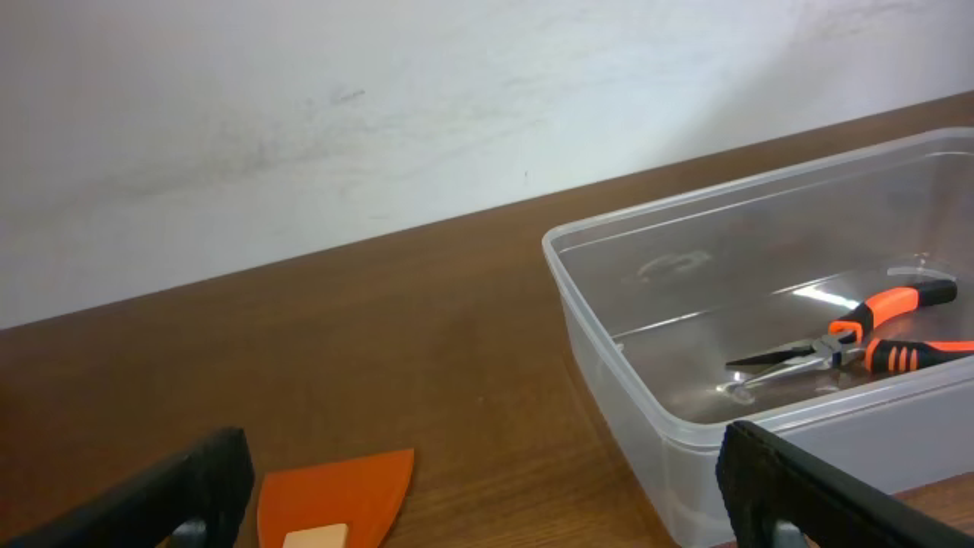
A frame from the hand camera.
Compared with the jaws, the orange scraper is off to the left.
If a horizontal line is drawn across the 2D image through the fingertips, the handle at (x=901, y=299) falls above it.
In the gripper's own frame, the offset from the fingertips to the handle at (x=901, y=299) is 10.9 inches right, 3.4 inches down and 8.5 inches forward.
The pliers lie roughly 11.9 inches from the fingertips.
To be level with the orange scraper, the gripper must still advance 5.3 inches.
